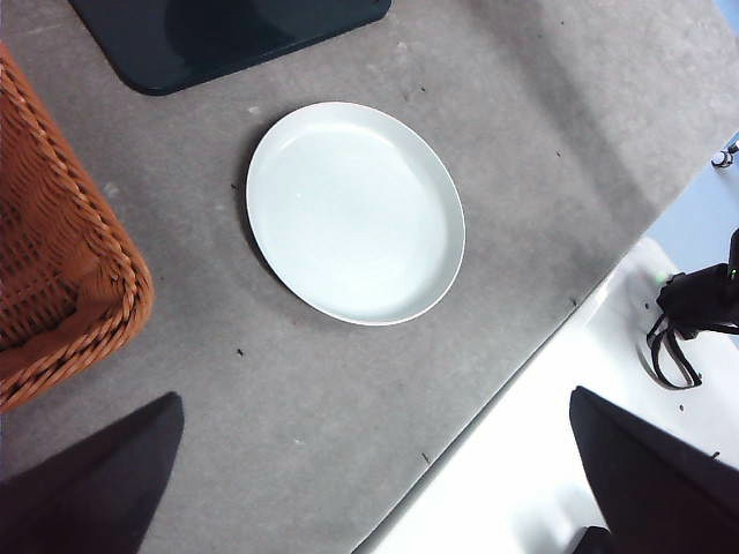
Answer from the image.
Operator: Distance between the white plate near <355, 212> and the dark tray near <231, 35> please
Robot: approx. 0.169 m
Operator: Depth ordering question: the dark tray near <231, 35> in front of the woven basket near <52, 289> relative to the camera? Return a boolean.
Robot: false
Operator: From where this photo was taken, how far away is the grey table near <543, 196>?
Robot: approx. 0.528 m
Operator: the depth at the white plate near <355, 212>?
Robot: approx. 0.422 m
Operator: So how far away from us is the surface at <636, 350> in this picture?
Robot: approx. 0.524 m
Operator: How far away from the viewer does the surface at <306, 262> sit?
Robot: approx. 0.391 m
